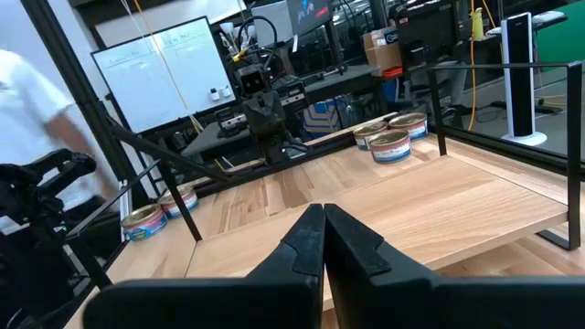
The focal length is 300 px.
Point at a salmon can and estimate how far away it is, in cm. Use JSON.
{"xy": [390, 143], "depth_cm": 62.6}
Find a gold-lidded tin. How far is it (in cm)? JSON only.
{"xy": [366, 132], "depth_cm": 70.8}
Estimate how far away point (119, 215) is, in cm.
75.9
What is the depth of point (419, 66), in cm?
213.5
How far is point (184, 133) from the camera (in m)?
2.972
